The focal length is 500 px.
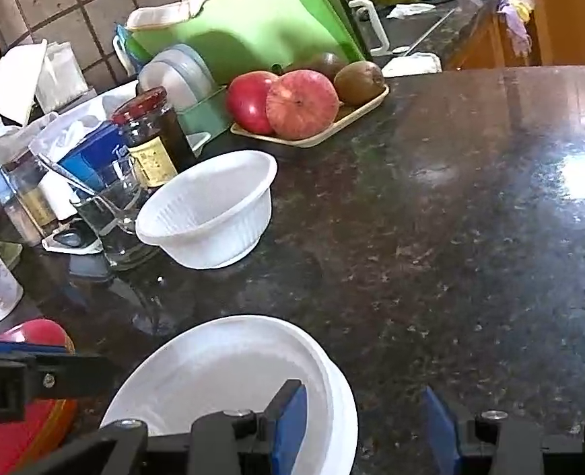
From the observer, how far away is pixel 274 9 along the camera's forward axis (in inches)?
25.82

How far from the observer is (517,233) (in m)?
0.317

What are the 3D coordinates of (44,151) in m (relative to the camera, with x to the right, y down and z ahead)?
(-0.303, -0.107, 0.550)

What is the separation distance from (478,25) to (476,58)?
115 millimetres

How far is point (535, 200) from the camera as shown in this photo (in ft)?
1.105

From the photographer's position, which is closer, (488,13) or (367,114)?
(367,114)

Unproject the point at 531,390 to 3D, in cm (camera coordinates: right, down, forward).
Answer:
(11.8, 7.6, 22.1)

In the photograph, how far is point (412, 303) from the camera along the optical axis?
0.304m

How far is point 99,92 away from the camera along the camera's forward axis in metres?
1.100

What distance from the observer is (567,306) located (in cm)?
25.2

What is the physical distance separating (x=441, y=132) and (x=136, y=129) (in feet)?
1.008

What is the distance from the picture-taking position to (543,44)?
83.72 inches

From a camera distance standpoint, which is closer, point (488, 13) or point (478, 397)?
point (478, 397)

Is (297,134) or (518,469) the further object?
(297,134)

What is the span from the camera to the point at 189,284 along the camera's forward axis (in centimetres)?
42.0

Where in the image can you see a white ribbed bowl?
(207, 218)

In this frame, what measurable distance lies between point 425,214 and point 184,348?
8.86 inches

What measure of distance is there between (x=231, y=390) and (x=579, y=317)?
189 millimetres

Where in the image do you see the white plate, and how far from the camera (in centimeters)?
(220, 373), 21.4 centimeters
